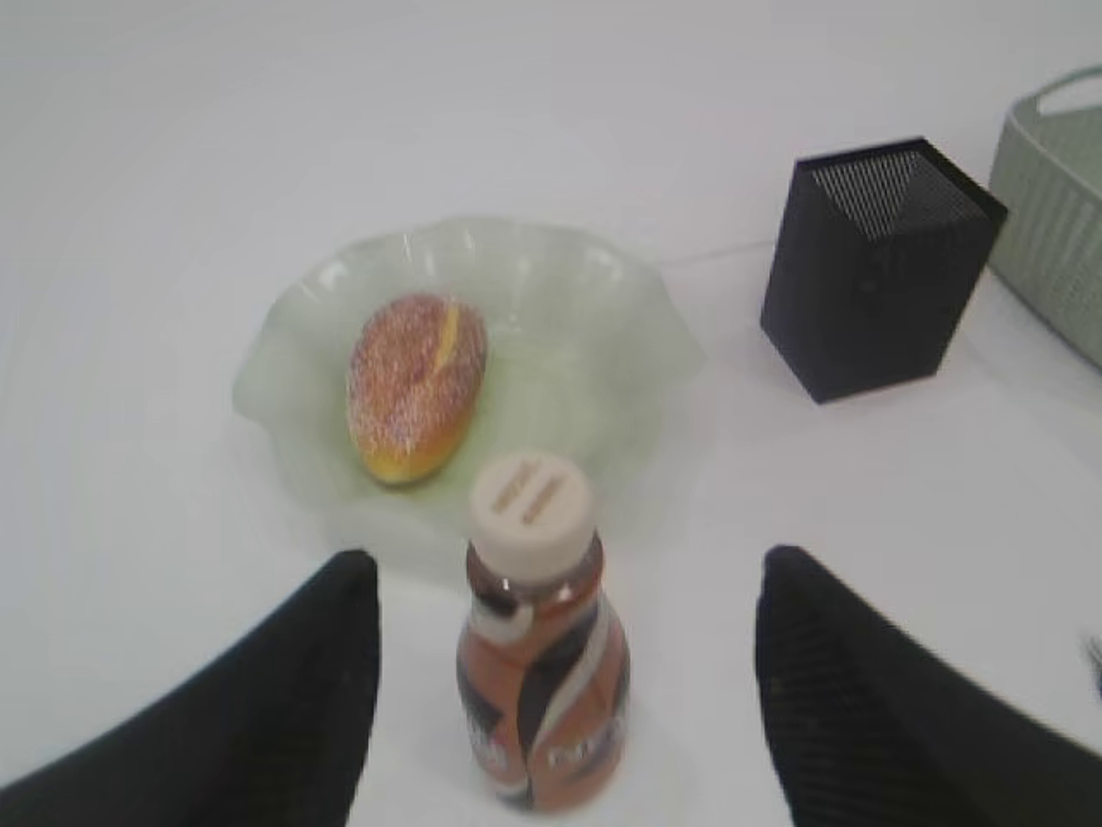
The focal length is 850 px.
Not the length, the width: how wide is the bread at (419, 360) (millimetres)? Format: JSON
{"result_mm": 62}

